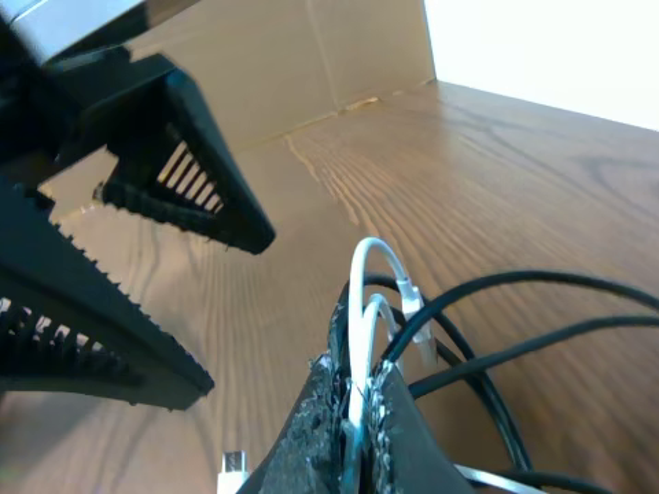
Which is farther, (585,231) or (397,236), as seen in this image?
(397,236)

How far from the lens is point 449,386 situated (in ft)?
0.929

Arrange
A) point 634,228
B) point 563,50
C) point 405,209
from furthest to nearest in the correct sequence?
point 563,50, point 405,209, point 634,228

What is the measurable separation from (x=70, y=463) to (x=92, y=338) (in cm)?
27.7

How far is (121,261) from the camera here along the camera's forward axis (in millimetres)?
593

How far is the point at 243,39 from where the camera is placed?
79.3cm

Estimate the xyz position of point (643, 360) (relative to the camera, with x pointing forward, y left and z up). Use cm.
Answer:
(25.8, -18.7, -6.8)

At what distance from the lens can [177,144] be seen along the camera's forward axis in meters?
0.180

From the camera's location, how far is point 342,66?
0.860 meters

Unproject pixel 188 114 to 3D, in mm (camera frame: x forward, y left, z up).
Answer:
(174, 54, 51)

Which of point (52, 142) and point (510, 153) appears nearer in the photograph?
point (52, 142)

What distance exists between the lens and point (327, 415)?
7.5 centimetres

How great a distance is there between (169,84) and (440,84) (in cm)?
79.9

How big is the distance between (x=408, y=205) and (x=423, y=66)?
52.8cm

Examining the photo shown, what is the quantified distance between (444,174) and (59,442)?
0.461m

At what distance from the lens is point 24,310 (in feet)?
0.419

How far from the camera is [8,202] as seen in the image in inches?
3.93

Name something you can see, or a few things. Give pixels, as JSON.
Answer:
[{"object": "white cable", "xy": [357, 308]}]
